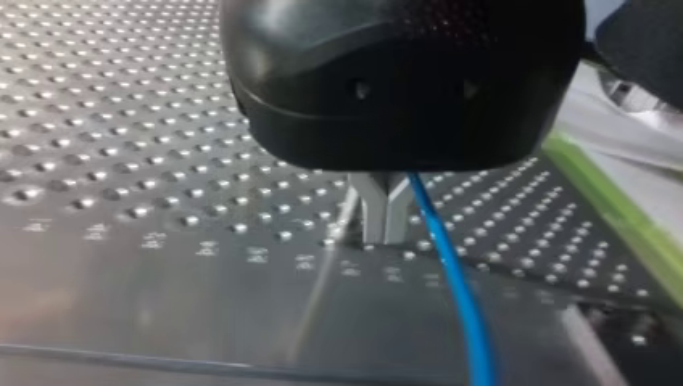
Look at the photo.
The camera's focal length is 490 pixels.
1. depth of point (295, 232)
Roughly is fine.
22 centimeters
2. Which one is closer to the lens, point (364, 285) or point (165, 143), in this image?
point (364, 285)
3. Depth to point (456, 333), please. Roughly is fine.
20 centimeters
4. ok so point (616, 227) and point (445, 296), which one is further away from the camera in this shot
point (616, 227)
